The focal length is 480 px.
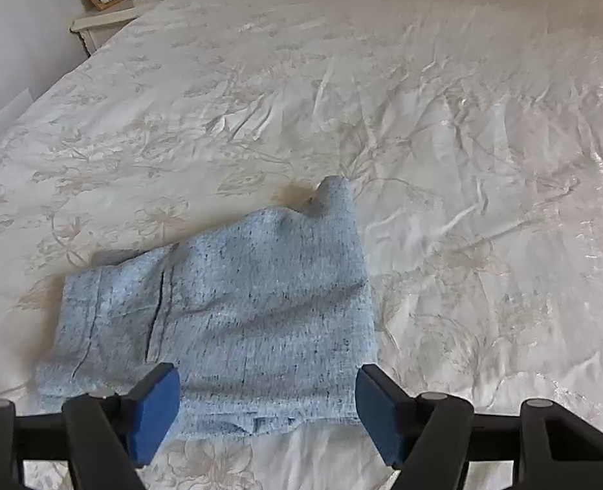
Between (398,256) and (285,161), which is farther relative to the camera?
(285,161)

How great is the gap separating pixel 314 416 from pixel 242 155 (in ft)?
1.284

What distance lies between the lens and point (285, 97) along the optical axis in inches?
28.85

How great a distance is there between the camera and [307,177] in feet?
1.922

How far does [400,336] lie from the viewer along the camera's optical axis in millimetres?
420

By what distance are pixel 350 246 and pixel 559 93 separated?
1.441 ft

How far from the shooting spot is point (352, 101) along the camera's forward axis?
69.0 centimetres

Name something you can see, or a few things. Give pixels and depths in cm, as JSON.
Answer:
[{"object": "pants", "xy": [231, 303], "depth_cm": 46.5}]

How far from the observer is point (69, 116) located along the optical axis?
0.827 metres

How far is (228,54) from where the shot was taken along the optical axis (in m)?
0.891

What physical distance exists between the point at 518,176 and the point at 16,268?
2.139 feet

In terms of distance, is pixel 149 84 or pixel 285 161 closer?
pixel 285 161

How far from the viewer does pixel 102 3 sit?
5.179ft

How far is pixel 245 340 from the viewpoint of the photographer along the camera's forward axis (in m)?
0.429

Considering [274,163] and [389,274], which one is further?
[274,163]

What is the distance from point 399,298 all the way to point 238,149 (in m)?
0.333

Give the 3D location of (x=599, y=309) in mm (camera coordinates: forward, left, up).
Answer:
(391, -285, -57)

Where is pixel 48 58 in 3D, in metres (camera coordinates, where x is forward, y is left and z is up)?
(1.539, 0.942, 0.721)
